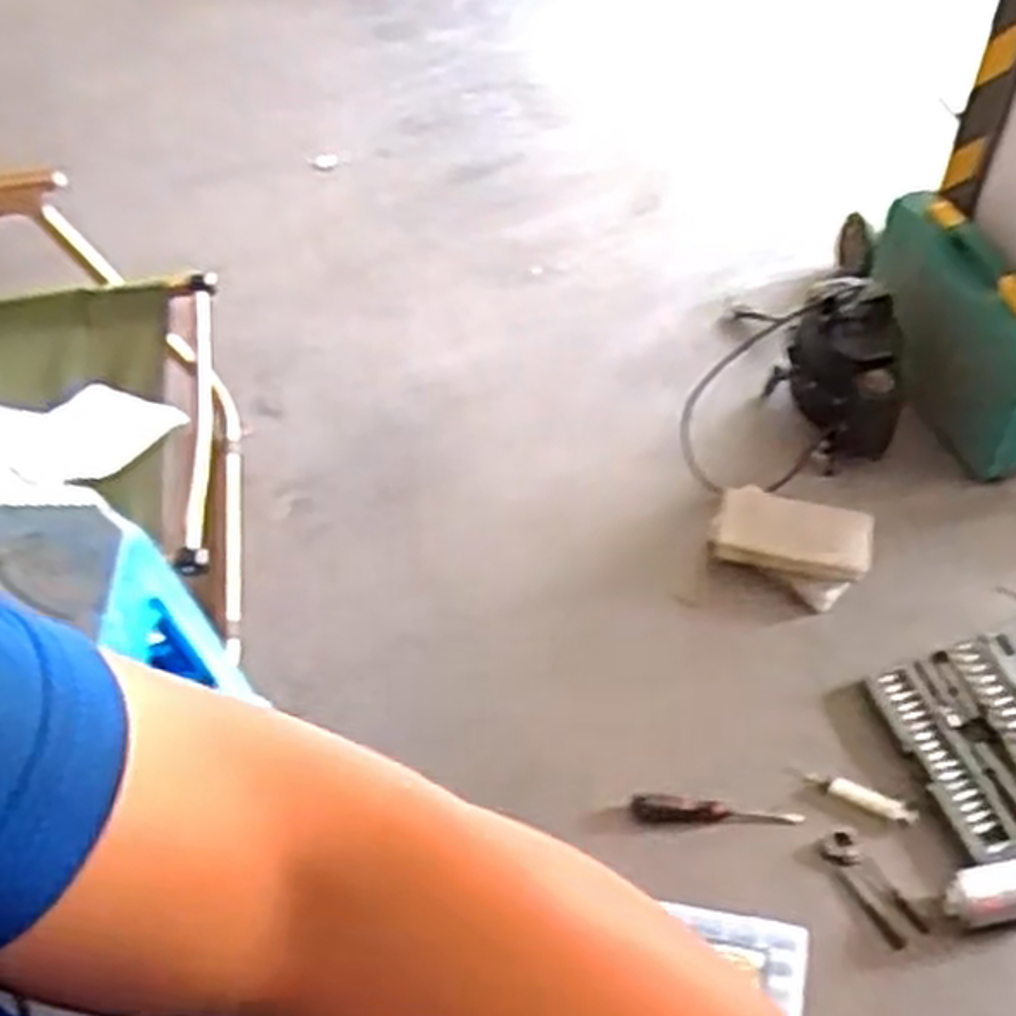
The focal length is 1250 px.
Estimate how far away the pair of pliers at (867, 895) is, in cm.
154.0
